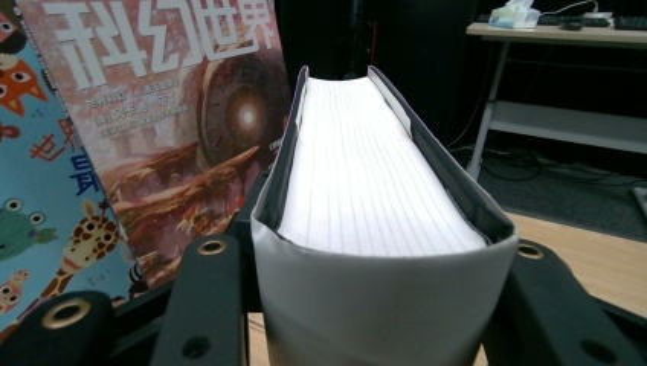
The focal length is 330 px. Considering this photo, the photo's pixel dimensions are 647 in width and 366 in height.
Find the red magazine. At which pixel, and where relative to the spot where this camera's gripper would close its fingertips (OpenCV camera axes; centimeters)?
(189,115), offset (-10.1, -5.4, 11.9)

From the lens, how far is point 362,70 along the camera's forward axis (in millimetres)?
1891

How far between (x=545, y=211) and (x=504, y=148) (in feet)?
1.97

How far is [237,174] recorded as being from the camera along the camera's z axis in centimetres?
27.5

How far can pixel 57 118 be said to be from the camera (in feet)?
0.69

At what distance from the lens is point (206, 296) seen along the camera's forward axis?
0.06m

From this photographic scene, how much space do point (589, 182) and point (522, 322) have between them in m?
2.10

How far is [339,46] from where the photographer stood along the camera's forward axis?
1776 mm

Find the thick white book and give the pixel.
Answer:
(374, 214)

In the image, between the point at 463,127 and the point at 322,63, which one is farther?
the point at 463,127

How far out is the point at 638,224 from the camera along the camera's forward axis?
1397 mm

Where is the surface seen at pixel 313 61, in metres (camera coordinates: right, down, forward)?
(-0.038, -0.516, 1.411)

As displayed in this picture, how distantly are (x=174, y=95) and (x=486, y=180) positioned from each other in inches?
69.58

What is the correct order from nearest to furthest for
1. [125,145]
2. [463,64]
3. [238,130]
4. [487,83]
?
[125,145], [238,130], [463,64], [487,83]

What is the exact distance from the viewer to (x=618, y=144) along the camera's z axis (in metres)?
1.47

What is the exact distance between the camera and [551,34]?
1085 mm

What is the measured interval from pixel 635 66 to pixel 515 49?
1.494 ft

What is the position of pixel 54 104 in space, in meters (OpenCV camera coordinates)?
(-0.170, -0.050, 0.208)

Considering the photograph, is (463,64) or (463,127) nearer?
(463,64)
